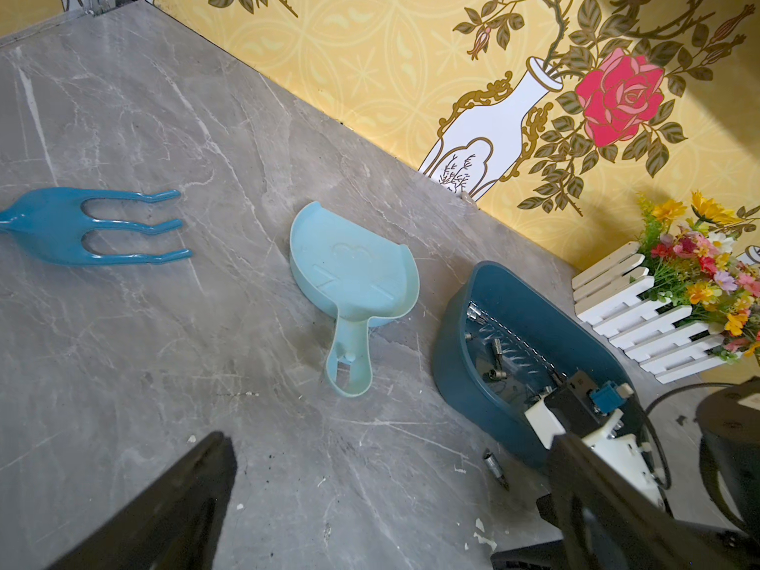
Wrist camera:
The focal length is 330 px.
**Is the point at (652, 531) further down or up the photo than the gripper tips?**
Down.

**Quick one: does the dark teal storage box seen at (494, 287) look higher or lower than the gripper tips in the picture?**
Higher.

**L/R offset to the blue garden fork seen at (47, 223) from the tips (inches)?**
Left 9.2 inches.

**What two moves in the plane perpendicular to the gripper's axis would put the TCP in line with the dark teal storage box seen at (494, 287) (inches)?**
Right 5.2 inches / down 4.7 inches.

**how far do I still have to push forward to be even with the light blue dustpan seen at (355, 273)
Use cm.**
25.4 centimetres.

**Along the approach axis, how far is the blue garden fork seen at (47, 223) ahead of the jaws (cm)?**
15.4 centimetres.

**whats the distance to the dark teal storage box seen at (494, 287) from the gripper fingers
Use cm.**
33.9 centimetres.

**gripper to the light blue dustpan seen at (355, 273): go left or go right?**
Left.

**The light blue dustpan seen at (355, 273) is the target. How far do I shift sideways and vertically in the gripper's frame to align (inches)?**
Left 1.3 inches / down 3.3 inches.

